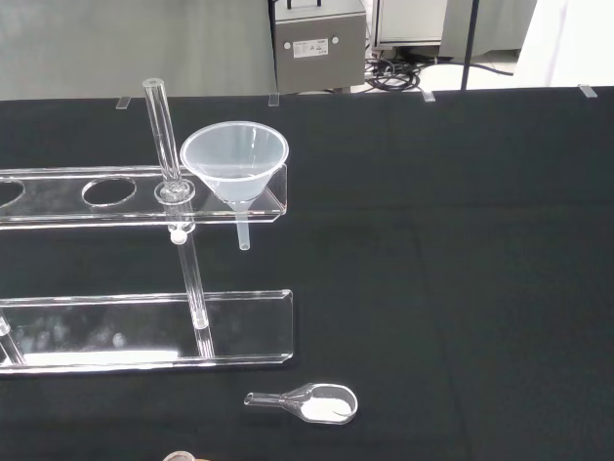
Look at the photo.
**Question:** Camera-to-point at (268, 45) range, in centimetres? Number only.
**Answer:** 183.7

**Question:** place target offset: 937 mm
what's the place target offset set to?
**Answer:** the place target offset is 937 mm.

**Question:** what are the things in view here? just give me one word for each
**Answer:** funnel, rack, tube, flask, table, cables

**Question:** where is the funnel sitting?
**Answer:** the funnel is resting in the right end of the clear rack, next to an upright glass tube.

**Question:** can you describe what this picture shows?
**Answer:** it shows a black-covered table with clear lab gear on it, including a rack holding a funnel and a glass tube, and a small round-ended glass piece lying in front, with some equipment and cables in the background.

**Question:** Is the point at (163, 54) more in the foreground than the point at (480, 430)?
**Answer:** No

